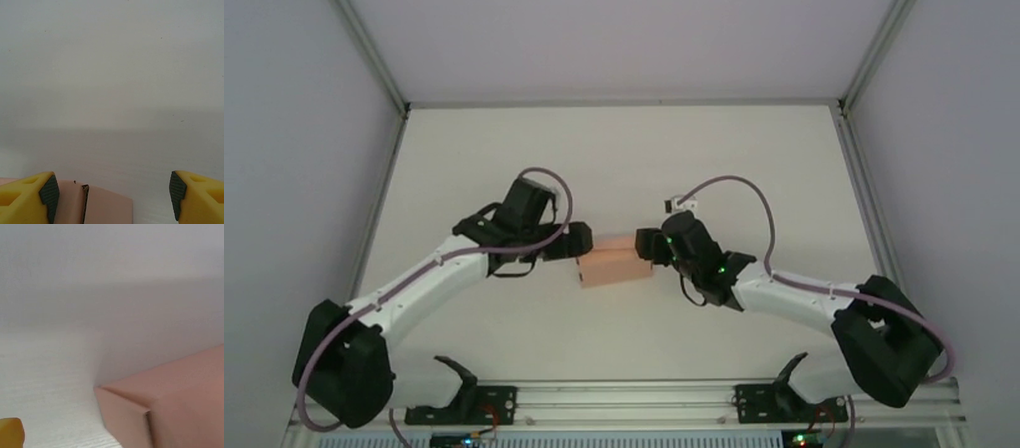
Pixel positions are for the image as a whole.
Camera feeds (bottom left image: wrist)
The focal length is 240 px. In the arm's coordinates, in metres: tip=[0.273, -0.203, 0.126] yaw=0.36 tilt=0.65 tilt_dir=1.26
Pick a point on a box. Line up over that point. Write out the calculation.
Box: pixel (215, 414)
Spot straight below the gripper: (69, 389)
Gap right in the picture ~ 0.049 m
Gap up in the picture ~ 0.000 m
Picture right, in the arm's axes = (cos(yaw), sin(yaw)) = (cos(0.36), sin(0.36)) = (0.936, 0.352)
Picture up, in the arm's axes = (-sin(yaw), cos(yaw)) = (-0.352, 0.936)
Move = gap right * picture right + gap up * picture up = 0.049 * (0.936, 0.352) + 0.000 * (-0.352, 0.936) = (0.046, 0.017) m
Target = tip + move = (0.273, -0.203) + (0.046, 0.017) = (0.319, -0.186) m
Length of the move = sqrt(0.046**2 + 0.017**2) = 0.049 m
Lined up already (within 0.02 m)? 0.049 >= 0.02, so no
